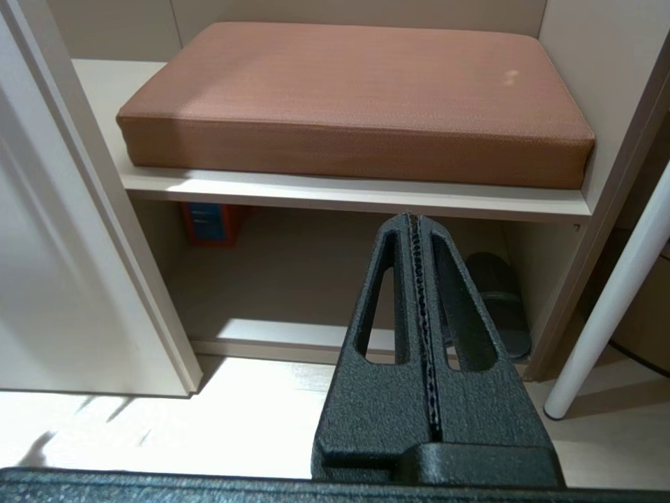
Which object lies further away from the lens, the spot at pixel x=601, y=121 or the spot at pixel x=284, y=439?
spot at pixel x=284, y=439
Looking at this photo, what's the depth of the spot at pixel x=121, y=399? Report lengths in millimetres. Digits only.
875
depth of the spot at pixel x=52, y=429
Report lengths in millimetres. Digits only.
835
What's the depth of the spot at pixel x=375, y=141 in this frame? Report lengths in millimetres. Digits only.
633
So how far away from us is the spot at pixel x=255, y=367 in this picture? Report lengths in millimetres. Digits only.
928
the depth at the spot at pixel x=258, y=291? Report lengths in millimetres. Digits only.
1001
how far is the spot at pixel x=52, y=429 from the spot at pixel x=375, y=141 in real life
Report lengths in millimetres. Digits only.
762
